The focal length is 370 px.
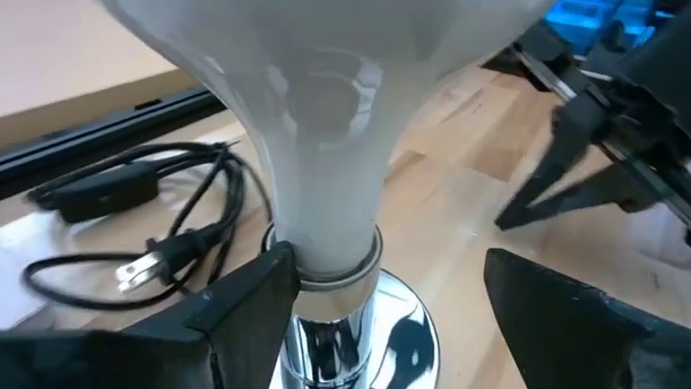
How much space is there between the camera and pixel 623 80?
0.625 feet

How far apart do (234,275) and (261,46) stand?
0.050m

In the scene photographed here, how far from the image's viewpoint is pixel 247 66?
0.065m

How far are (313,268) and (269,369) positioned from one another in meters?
0.031

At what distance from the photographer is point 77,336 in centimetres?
3.6

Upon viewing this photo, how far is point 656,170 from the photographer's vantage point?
7.80 inches

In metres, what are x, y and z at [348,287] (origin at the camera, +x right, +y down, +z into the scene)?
(0.001, 0.029, 0.111)

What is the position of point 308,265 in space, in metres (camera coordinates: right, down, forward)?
(-0.011, 0.021, 0.108)

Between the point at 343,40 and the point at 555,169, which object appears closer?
the point at 343,40

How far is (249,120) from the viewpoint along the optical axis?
76 mm

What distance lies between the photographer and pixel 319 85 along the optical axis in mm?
67

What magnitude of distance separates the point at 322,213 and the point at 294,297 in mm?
30

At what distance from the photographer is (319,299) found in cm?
11.2

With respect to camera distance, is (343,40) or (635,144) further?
(635,144)

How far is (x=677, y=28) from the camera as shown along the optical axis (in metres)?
0.173

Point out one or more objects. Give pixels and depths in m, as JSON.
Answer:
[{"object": "metal collar", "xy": [320, 273], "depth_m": 0.109}, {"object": "silvery socket", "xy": [346, 330], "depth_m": 0.126}]

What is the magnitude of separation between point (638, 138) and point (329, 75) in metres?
0.198

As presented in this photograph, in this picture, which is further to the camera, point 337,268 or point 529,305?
point 337,268
